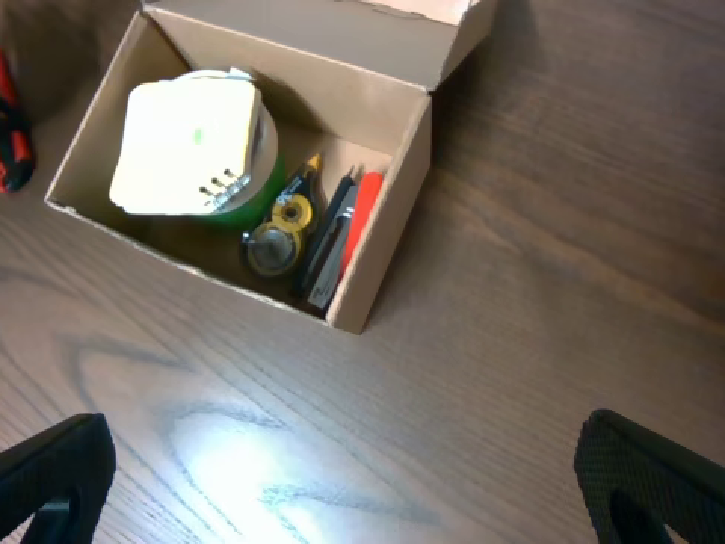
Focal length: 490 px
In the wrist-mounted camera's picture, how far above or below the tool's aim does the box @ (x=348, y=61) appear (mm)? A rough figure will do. up 64 mm
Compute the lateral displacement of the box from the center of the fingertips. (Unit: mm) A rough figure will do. right 2 mm
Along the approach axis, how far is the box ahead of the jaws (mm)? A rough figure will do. 218 mm
